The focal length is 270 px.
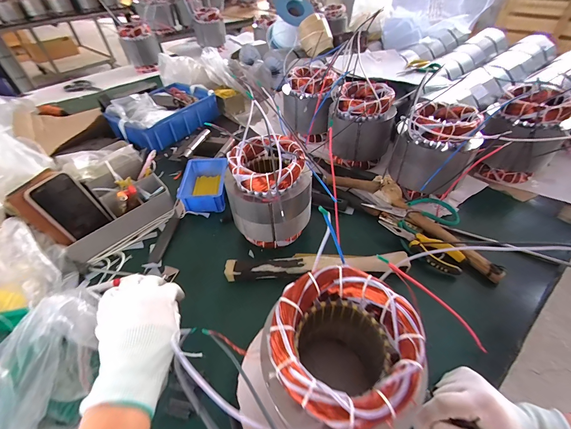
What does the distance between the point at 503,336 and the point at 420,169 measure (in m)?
0.321

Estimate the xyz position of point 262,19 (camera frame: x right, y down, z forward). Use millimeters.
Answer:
(-127, -1057, 1467)

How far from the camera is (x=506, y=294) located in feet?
1.481

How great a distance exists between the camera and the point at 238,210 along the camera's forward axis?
19.02 inches

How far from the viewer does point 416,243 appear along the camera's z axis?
49.7 centimetres

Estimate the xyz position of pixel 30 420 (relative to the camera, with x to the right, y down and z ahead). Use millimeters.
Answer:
(-296, 239, 314)

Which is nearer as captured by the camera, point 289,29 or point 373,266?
point 373,266

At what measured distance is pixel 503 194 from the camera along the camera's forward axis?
0.620 metres

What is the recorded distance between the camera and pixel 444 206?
1.876 ft

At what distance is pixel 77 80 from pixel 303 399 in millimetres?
1615

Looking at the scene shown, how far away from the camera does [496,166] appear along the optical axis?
0.657 m

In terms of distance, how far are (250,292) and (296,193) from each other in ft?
0.636

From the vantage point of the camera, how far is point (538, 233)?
0.514 m

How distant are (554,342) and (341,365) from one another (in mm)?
1256

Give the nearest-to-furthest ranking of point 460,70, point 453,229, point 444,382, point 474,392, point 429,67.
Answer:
1. point 474,392
2. point 444,382
3. point 453,229
4. point 429,67
5. point 460,70

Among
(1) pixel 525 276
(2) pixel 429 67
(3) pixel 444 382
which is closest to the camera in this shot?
(3) pixel 444 382

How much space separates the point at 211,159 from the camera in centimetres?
70.2

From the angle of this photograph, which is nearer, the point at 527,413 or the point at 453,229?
the point at 527,413

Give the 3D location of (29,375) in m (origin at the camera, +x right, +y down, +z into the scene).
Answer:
(-0.312, 0.196, 0.329)

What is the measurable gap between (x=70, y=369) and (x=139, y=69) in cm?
140.6

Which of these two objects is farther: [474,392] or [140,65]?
[140,65]

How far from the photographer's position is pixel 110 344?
292 mm

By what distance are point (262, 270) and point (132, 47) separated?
135.2 cm
